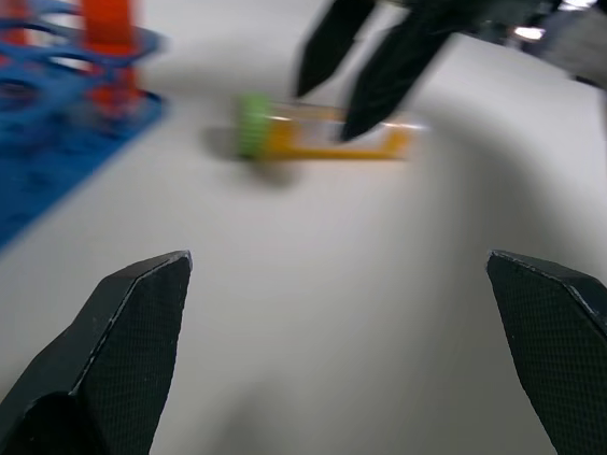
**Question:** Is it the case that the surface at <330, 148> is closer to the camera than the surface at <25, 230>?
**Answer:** no

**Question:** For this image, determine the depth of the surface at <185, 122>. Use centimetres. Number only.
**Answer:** 24.8

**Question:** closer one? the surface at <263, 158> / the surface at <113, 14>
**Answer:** surface at <113, 14>

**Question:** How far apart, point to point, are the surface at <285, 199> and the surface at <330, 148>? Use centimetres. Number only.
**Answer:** 5.3

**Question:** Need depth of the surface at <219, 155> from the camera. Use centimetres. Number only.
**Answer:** 23.0

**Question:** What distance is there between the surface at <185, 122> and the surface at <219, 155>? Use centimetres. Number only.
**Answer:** 3.7

